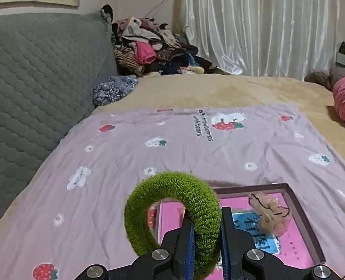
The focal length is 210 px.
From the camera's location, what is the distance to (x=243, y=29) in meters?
2.190

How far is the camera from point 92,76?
1197 millimetres

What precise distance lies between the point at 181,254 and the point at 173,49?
1.981 meters

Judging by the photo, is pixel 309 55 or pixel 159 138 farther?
pixel 309 55

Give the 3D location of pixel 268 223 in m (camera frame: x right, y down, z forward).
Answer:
(0.179, 0.159, 0.354)

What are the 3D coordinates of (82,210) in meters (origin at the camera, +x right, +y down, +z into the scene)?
(-0.223, 0.161, 0.468)

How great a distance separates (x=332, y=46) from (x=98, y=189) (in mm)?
3306

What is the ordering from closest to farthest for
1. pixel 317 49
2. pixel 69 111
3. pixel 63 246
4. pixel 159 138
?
1. pixel 63 246
2. pixel 159 138
3. pixel 69 111
4. pixel 317 49

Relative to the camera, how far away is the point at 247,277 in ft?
0.210

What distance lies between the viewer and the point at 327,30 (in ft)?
6.939

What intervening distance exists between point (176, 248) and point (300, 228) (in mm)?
404

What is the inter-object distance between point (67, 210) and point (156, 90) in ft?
3.116

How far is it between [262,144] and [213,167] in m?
0.205

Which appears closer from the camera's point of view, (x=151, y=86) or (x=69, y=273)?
(x=69, y=273)

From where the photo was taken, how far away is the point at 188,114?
2.894 ft

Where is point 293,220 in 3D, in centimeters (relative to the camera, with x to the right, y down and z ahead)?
(25.7, 17.2, 38.3)

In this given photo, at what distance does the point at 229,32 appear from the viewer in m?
2.212

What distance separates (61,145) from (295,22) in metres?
2.849

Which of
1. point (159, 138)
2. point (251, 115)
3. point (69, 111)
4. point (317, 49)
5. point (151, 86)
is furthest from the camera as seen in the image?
point (317, 49)

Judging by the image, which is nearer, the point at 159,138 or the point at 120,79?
the point at 159,138

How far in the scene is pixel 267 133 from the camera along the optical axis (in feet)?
2.304

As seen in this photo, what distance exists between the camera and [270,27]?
2188mm

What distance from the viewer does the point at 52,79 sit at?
831 millimetres
